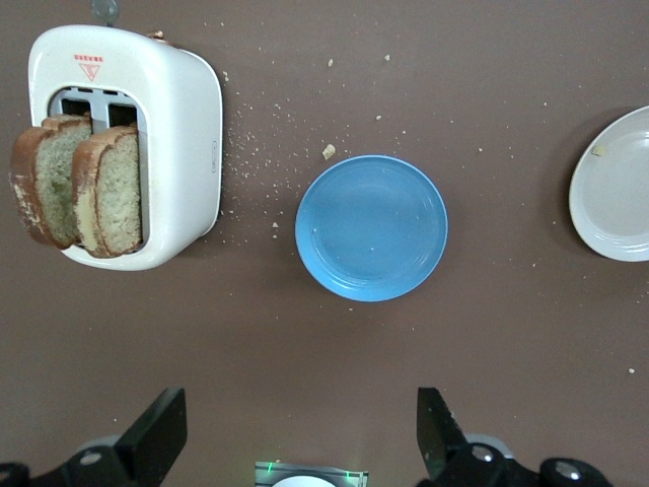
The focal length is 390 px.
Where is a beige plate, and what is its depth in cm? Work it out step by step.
Location: (620, 192)
Edges: (608, 125), (608, 258)
Span in the image = 258 − 125 = 133 px
True span ≈ 17.1 cm
Depth = focal length × true span / span in the image = 390 × 17.1 / 133 = 50.1 cm
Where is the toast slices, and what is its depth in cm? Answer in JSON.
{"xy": [76, 192], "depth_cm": 29.3}
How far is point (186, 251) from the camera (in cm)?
54.9
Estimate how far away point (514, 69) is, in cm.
46.5
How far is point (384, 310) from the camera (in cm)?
57.0
